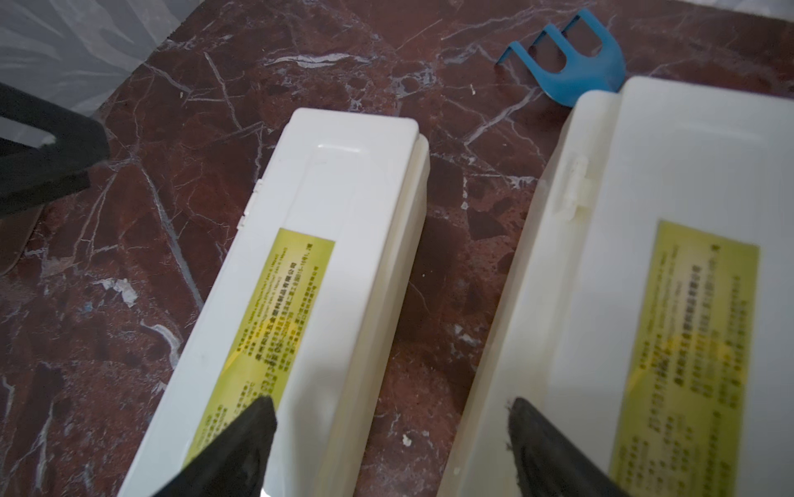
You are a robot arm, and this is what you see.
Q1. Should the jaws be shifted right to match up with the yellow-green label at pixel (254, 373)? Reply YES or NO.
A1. NO

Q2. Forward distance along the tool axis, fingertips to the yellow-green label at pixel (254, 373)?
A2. approximately 1.8 centimeters

